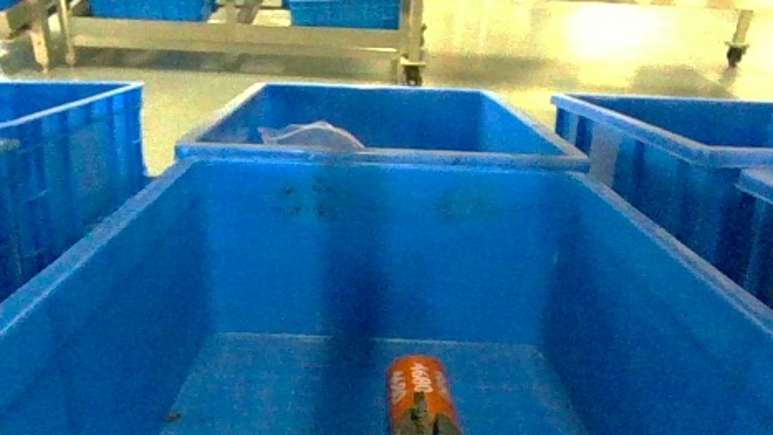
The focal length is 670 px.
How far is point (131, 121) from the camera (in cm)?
93.9
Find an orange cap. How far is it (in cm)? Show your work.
Pixel: (416, 374)
Opposite edges: (389, 392), (446, 388)
Span in pixels = √((446 − 389)² + (392 − 388)²) = 57 px
Real span ≈ 3.4 cm
Distance = focal length × real span / span in pixels = 670 × 3.4 / 57 = 40.0 cm
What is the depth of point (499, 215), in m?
0.54
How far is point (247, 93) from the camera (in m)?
0.87
